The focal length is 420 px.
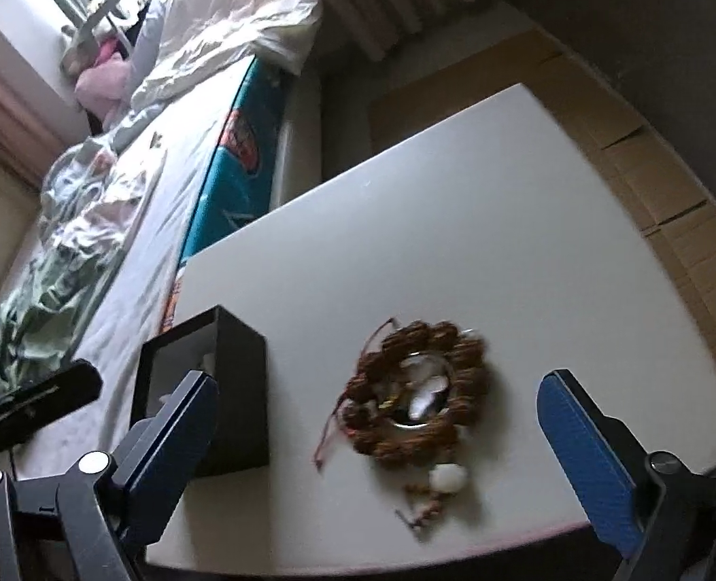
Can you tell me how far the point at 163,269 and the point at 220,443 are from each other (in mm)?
347

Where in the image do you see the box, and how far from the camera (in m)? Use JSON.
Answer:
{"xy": [228, 397], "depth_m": 0.276}

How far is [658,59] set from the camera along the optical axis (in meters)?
0.551

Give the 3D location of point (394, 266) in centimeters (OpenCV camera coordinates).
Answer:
(2.7, -1.8, 31.8)

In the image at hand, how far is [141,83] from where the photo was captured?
50.58 inches

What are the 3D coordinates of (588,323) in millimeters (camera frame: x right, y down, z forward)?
(130, 20, 213)

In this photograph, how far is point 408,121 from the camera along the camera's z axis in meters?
1.200

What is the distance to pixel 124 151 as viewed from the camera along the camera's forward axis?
1.198 metres

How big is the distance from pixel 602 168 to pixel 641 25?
0.322 m

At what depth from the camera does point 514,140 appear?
1.033 ft

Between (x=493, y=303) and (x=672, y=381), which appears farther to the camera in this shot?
(x=493, y=303)

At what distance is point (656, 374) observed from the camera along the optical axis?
175mm

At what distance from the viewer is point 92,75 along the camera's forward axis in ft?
4.736

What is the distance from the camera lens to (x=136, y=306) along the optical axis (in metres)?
0.511

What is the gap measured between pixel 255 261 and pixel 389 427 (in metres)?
0.242

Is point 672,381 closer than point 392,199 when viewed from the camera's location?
Yes

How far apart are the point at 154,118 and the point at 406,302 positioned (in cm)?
126.7

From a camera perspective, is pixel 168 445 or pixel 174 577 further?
pixel 174 577

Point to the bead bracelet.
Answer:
(417, 397)
